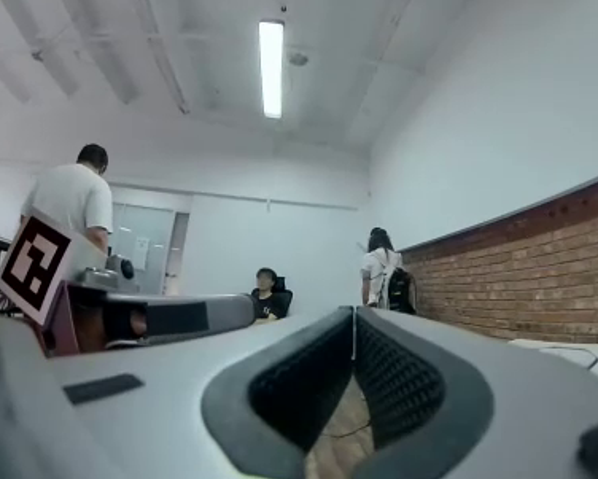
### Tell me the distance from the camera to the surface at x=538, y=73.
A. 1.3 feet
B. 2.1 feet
B.

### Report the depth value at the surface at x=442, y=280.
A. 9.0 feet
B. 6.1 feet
B.

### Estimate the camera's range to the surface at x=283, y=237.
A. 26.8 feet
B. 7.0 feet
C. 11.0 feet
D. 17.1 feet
C.

